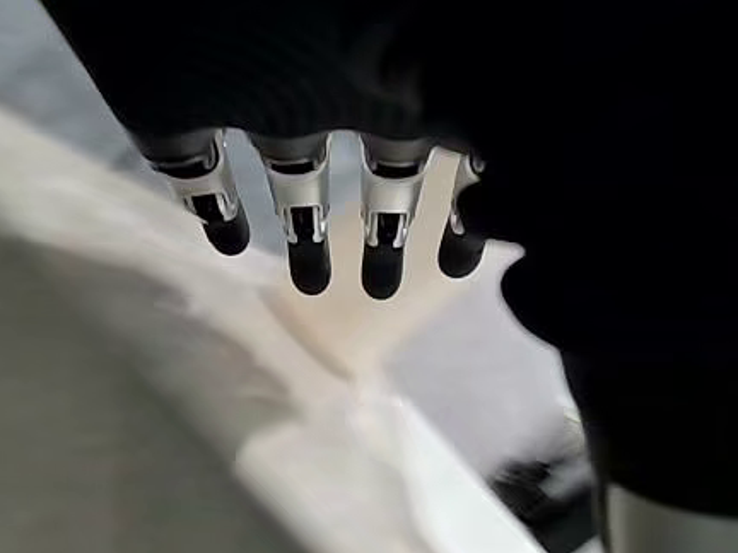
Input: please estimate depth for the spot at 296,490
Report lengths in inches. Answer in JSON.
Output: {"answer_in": 5.9}
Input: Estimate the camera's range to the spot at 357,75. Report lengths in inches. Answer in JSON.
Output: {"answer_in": 2.6}
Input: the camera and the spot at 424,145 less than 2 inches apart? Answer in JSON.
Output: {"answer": false}
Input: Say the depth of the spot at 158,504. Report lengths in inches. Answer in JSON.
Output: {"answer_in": 5.0}
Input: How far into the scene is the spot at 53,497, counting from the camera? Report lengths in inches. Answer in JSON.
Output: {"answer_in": 4.9}
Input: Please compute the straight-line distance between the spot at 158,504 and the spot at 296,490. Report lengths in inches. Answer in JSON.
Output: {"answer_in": 1.6}
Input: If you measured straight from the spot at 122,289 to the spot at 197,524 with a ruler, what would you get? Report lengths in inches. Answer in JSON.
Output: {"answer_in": 2.5}
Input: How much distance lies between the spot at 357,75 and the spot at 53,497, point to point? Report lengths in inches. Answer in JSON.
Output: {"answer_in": 4.8}
